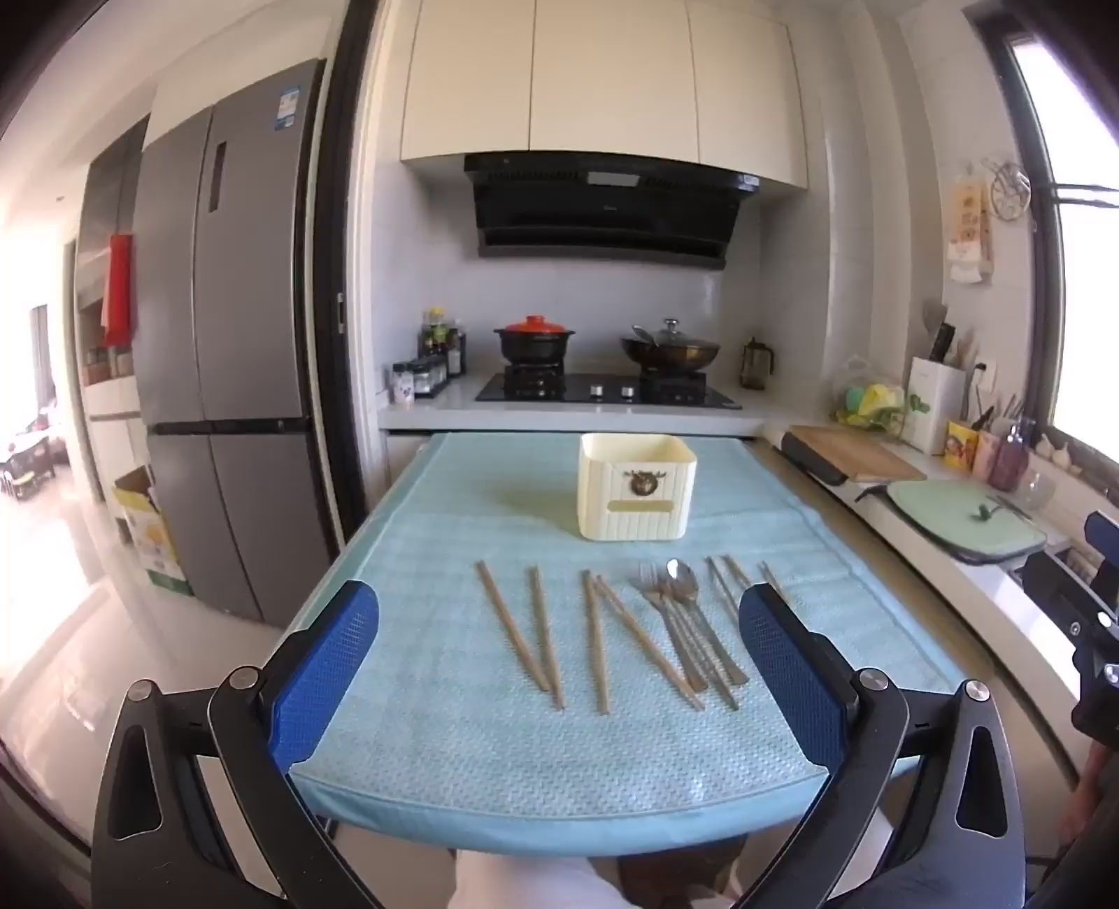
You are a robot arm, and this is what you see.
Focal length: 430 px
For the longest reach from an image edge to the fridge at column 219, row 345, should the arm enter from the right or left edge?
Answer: right
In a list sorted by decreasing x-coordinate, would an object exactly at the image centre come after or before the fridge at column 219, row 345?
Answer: before
